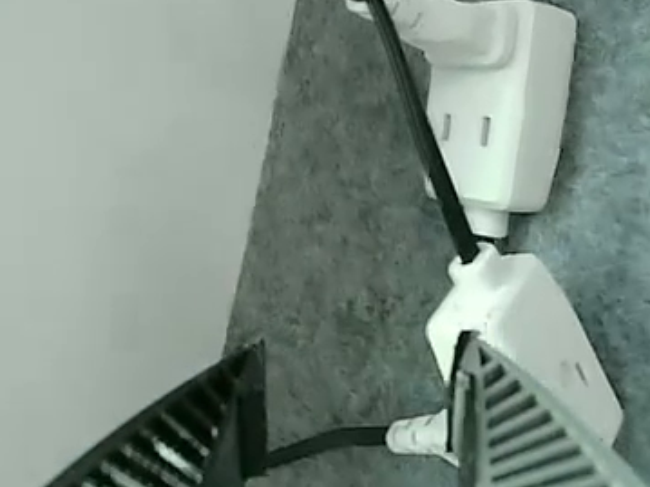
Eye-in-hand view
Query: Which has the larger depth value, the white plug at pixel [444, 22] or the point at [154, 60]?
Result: point at [154, 60]
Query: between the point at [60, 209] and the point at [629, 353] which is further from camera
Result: point at [60, 209]
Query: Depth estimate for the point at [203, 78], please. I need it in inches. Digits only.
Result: 12.6
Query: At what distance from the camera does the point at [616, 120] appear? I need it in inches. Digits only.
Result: 7.5
